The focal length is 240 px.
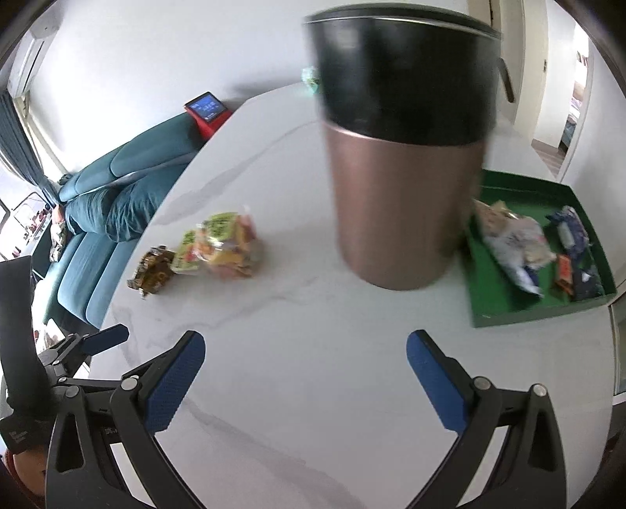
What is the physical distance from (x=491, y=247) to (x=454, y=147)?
18.6 cm

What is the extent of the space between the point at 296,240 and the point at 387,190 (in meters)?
0.167

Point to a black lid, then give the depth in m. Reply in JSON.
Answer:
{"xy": [405, 82], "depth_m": 0.087}

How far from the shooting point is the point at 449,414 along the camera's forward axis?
0.199ft

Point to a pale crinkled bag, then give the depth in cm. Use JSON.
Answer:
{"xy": [513, 243], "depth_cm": 20.4}

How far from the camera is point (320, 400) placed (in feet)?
0.644

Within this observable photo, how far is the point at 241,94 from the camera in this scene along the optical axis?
84.3cm

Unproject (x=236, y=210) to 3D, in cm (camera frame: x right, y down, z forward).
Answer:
(-11.0, -8.1, 36.1)

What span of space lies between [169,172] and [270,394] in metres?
1.036

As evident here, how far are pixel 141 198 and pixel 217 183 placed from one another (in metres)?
0.800

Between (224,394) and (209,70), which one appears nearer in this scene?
(224,394)

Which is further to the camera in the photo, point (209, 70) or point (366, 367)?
point (209, 70)

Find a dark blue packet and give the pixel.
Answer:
(571, 231)

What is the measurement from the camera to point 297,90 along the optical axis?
0.647 metres

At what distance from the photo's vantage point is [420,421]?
0.164 metres

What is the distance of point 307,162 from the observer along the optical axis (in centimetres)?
39.2

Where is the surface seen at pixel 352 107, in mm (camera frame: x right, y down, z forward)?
(27, -89, 116)

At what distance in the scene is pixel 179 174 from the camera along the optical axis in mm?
857

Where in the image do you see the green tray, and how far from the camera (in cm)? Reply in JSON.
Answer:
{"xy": [505, 302], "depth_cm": 19.8}

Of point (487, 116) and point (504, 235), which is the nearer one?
point (487, 116)

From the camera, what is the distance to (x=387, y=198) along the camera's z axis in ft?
0.511
